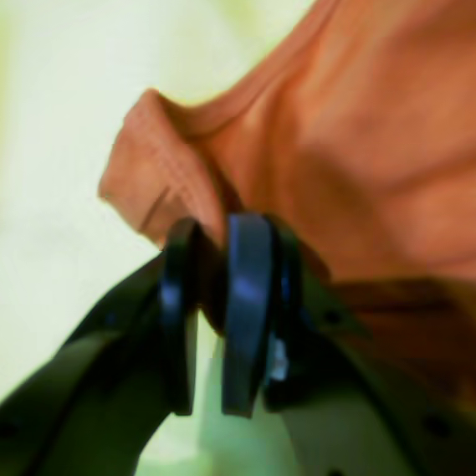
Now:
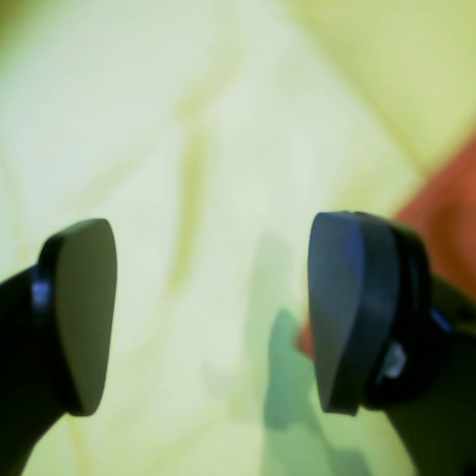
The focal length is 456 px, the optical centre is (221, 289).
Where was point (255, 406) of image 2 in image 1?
hidden
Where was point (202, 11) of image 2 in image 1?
out of view
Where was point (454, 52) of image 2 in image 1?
out of view
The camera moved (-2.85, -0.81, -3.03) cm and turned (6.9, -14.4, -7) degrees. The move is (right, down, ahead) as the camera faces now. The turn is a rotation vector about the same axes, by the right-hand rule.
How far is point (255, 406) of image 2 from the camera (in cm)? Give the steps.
Same point in image 1: hidden, so can't triangulate
Depth by eye: about 21.1 cm
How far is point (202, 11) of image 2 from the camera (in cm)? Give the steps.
Same point in image 1: out of view, so can't triangulate
Depth by eye: about 28.1 cm
